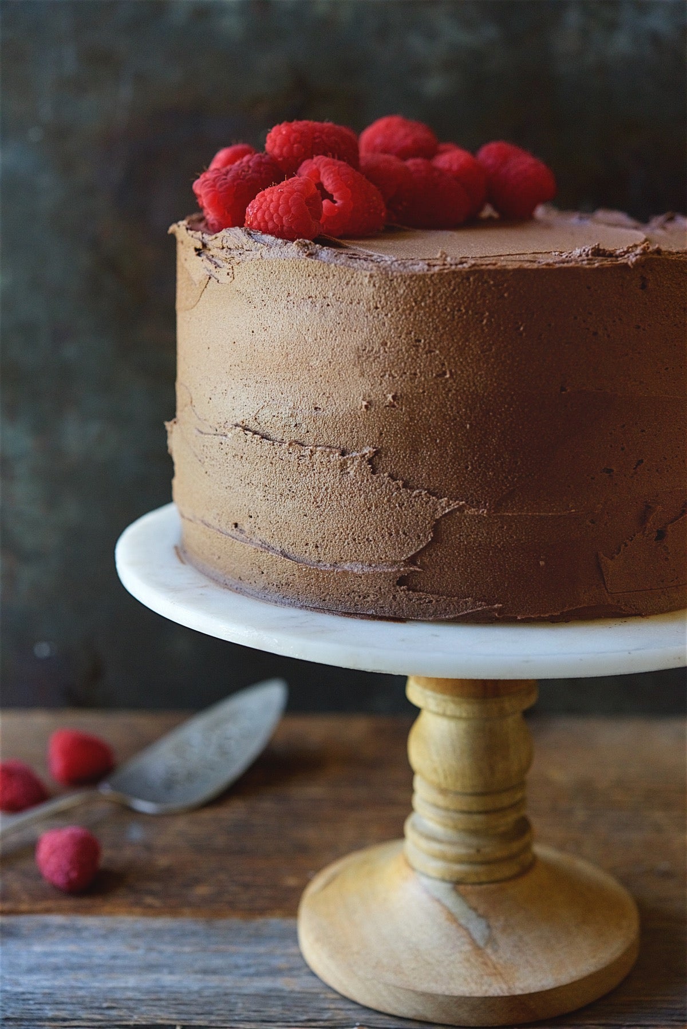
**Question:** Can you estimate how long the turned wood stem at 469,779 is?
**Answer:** 5.9 centimeters

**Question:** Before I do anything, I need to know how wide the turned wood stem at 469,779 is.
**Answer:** 3.2 centimeters

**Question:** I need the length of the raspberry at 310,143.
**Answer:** 2.5 centimeters

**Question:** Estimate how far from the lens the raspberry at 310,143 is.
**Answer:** 48.1 centimeters

